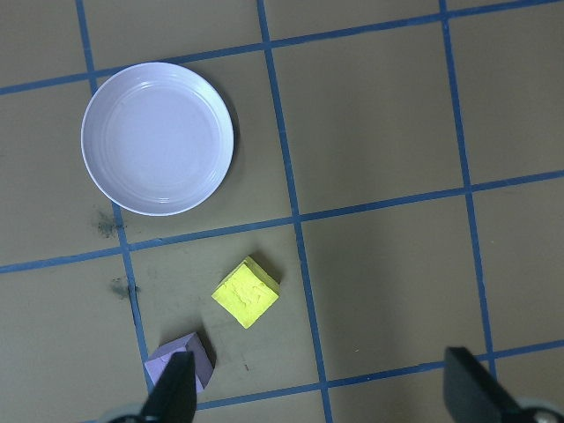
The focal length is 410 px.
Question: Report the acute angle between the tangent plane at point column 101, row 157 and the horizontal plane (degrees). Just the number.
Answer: 29

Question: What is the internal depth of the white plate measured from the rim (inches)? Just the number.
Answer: 0.8

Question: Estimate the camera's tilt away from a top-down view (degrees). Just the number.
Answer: 3

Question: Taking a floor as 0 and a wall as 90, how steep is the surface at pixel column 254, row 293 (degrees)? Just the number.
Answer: 3

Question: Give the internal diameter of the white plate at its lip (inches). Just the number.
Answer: 7.4

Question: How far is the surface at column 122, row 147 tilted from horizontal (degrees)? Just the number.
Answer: 6

